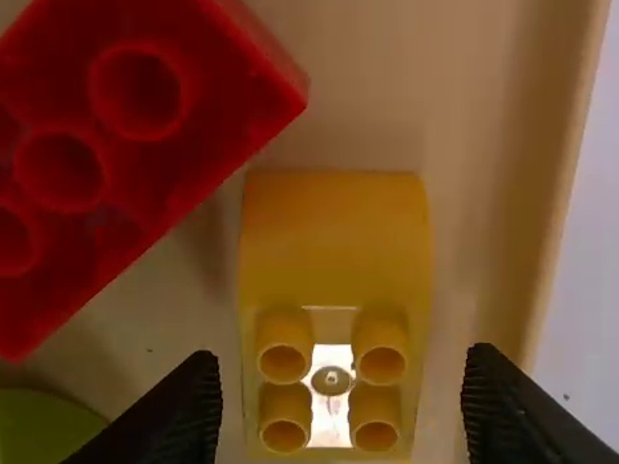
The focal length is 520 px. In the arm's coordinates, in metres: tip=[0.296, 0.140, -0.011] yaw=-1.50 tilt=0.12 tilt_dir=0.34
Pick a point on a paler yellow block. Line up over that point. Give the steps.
Paler yellow block: at (334, 255)
Where the gripper would land: (343, 376)
Offset right in the picture ≈ -0.001 m
Offset up in the picture ≈ 0.027 m
Picture right, in the arm's axes = (cos(yaw), sin(yaw)) = (cos(-1.50), sin(-1.50)) = (0.071, -0.997)
Picture up, in the arm's axes = (-sin(yaw), cos(yaw)) = (0.997, 0.071)
Move = offset right × picture right + offset up × picture up = -0.001 × (0.071, -0.997) + 0.027 × (0.997, 0.071) = (0.027, 0.003) m
Target = tip + move = (0.296, 0.140) + (0.027, 0.003) = (0.323, 0.143) m
Length of the move = √(0.027² + 0.003²) = 0.027 m
Lined up already (within 0.02 m)? 0.027 ≥ 0.02, so no
